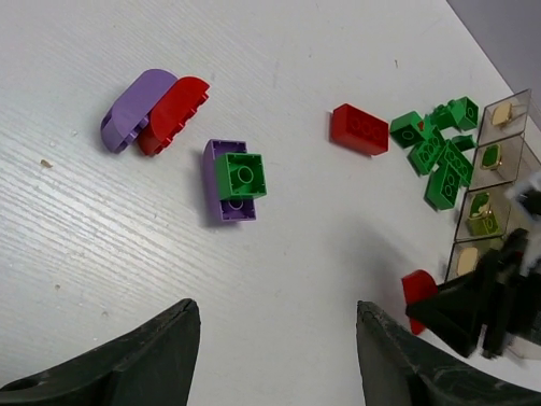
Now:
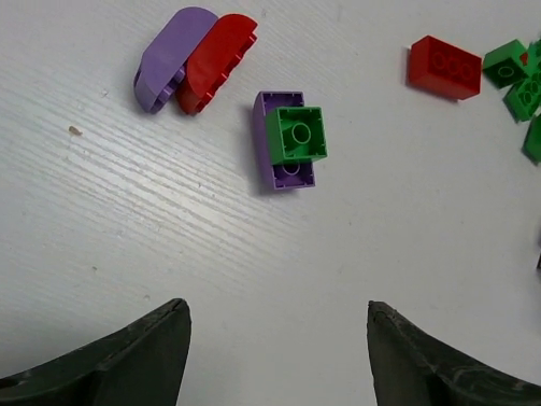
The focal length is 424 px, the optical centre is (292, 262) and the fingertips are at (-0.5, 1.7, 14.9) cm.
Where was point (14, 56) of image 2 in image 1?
out of view
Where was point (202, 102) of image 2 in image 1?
[161, 146]
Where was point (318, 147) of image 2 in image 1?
[260, 186]
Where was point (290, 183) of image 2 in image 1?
[235, 216]
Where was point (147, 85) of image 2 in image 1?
[116, 128]
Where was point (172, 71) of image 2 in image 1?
[138, 119]
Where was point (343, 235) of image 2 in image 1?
[279, 263]
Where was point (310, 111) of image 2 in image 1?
[252, 157]
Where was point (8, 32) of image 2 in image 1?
out of view
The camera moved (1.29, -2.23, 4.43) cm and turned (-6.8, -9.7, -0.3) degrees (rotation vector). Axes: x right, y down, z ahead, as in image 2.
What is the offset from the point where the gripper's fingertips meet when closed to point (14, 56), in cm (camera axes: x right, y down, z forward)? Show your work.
Same point in image 1: out of view, so can't triangulate
Estimated depth ≈ 22.7 cm
Right of the camera ≈ -15.1 cm
Down from the camera ≈ -11.2 cm
Offset = (right, down, depth) - fingertips = (-15.1, -11.2, 22.7) - (-0.5, 1.7, 14.9) = (-14.6, -12.9, 7.8) cm
Between the fingers? no
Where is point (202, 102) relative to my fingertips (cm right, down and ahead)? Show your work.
Same point in image 1: (161, 146)
Lens distortion: small
Without the rotation = (161, 146) rotated by (6.8, 9.7, 0.3) degrees = (234, 95)
Disparity in x = 234 - 202 = 32 px
Pixels from centre = 234 - 292 = -58 px
Depth = (focal length · move right - pixels from centre · move ahead) / disparity = (424 · 1.29 - (-58) · 4.43) / 32 = (546.96 - (-256.94)) / 32 = 803.9 / 32 = 25.1 cm
Right of the camera = (x - centre x) · depth / focal length = (202 - 292) · 25.1 / 424 = -5.3 cm
Down from the camera = (y - centre y) · depth / focal length = (102 - 262) · 25.1 / 424 = -9.5 cm
Offset = (right, down, depth) - fingertips = (-5.3, -9.5, 25.1) - (-0.5, 1.7, 14.9) = (-4.8, -11.2, 10.2) cm
Between the fingers? no
